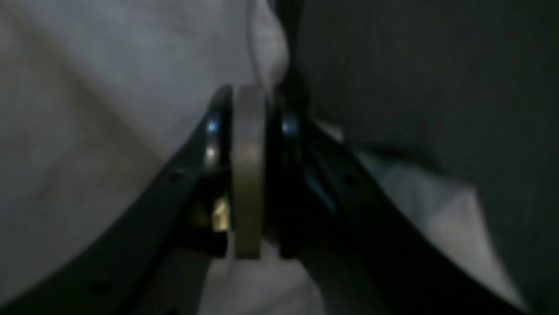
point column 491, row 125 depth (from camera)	159 mm
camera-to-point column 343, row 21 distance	156 mm
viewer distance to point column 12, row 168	173 mm
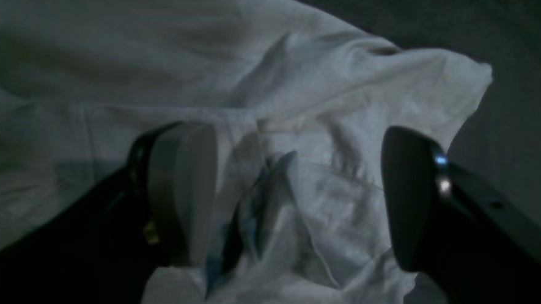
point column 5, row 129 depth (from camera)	170 mm
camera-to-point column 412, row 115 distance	240 mm
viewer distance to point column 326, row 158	226 mm
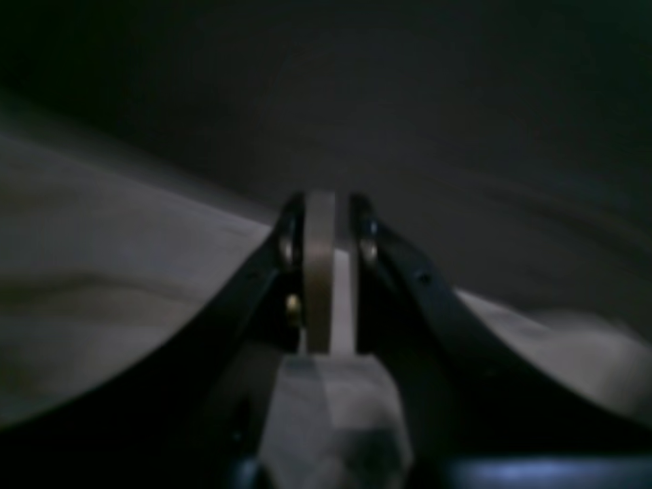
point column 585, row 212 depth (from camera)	249 mm
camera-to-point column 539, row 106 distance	245 mm
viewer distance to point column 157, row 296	217 mm
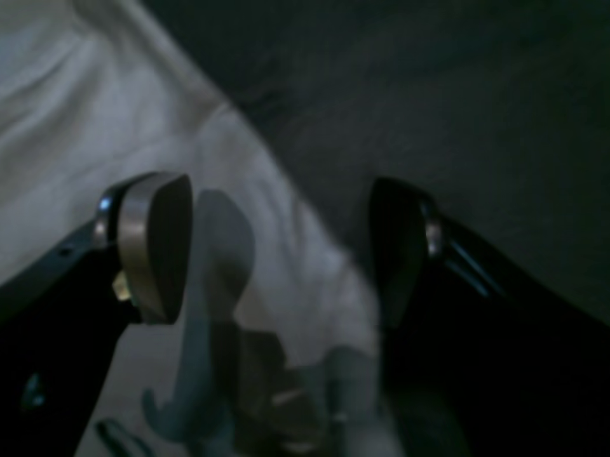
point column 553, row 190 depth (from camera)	116 mm
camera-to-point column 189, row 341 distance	131 mm
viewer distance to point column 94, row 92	140 mm
